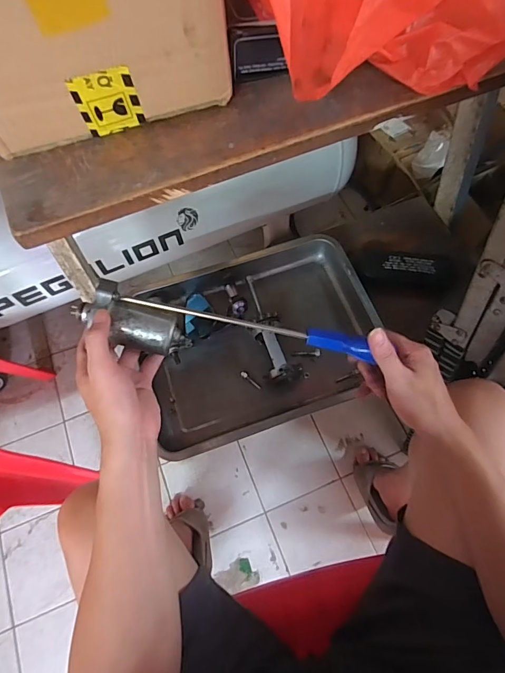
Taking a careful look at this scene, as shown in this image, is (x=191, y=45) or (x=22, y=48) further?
(x=191, y=45)

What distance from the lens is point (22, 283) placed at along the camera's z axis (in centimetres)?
79.8

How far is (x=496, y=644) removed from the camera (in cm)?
36.2

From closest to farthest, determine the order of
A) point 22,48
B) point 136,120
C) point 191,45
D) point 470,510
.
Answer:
point 22,48 < point 191,45 < point 136,120 < point 470,510

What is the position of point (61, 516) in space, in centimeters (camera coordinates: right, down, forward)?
(-20.7, 19.7, 42.8)

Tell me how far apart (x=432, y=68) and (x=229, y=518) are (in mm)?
902

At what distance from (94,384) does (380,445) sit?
78.7 cm

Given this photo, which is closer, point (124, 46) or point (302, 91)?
point (124, 46)

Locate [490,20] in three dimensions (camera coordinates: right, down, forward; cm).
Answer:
(19.0, -25.2, 31.3)

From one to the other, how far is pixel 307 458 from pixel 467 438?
24.52 inches

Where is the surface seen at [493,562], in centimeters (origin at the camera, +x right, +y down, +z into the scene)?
(22.4, 21.0, 36.5)

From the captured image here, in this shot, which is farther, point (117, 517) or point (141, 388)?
point (141, 388)

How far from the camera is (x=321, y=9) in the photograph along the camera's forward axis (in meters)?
0.285

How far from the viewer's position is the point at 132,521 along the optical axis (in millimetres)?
356

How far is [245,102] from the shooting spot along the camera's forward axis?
346 millimetres

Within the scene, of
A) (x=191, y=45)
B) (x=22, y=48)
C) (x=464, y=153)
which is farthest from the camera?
(x=464, y=153)

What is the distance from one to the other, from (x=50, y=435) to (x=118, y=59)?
943mm

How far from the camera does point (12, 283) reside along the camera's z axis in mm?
790

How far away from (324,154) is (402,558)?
772 mm

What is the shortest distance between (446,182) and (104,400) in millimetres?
677

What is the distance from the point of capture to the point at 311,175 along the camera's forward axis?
888mm

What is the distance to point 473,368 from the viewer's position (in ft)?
1.782

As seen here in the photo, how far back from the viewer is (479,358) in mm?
508
